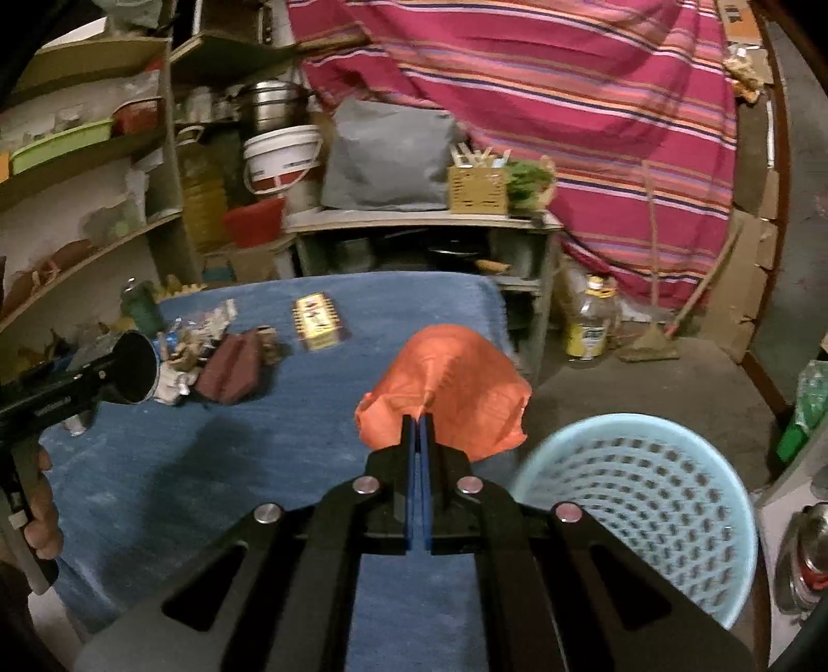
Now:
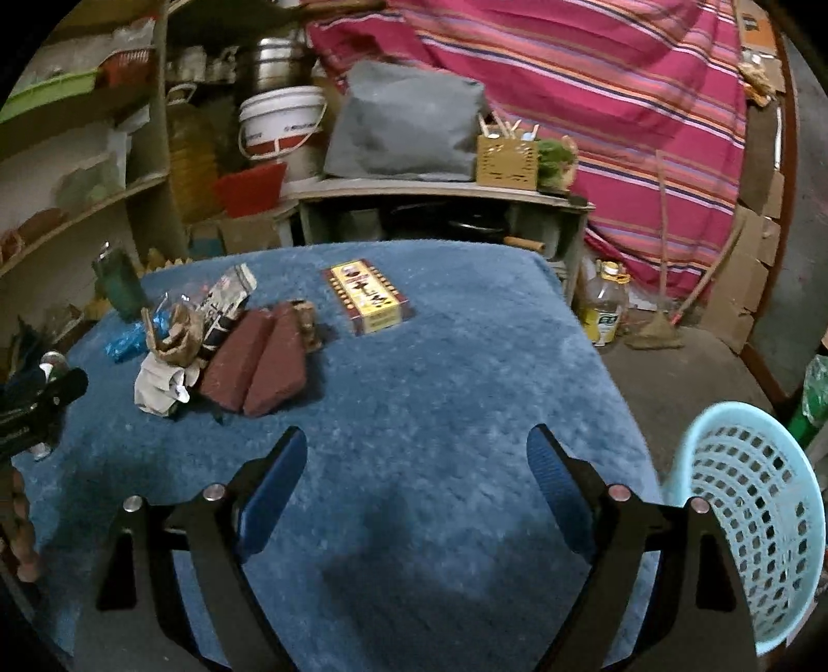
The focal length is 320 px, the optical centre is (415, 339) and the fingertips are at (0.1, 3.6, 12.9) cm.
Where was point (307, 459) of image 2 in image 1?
[251, 431]
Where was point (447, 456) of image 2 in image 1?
[333, 435]
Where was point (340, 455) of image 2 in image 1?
[271, 430]
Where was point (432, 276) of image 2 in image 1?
[375, 305]
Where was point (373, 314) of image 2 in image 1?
[315, 337]
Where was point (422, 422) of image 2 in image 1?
[326, 412]
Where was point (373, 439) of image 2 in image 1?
[293, 421]
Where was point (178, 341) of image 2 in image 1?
[181, 355]
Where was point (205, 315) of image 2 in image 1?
[201, 337]
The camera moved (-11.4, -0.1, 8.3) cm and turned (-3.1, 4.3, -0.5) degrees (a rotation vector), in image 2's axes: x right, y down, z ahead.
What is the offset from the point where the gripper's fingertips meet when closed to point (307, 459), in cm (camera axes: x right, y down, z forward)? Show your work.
In image 1: (251, 431)
Lens distortion: too large to triangulate
Estimated depth: about 18.4 cm
Right of the camera: about -6.8 cm
Down from the camera: about 7.6 cm
Offset = (right, down, depth) - fingertips = (-6.8, 7.6, 18.4) - (0.1, 3.6, 12.9) = (-6.9, 4.0, 5.5) cm
Between the fingers? no
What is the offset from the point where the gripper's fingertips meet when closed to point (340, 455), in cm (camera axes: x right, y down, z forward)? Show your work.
In image 1: (271, 430)
Lens distortion: too large to triangulate
Estimated depth: about 18.7 cm
Right of the camera: about -4.7 cm
Down from the camera: about 7.3 cm
Offset = (right, down, depth) - fingertips = (-4.7, 7.3, 18.7) - (0.1, 3.6, 12.9) = (-4.8, 3.7, 5.8) cm
Between the fingers? no
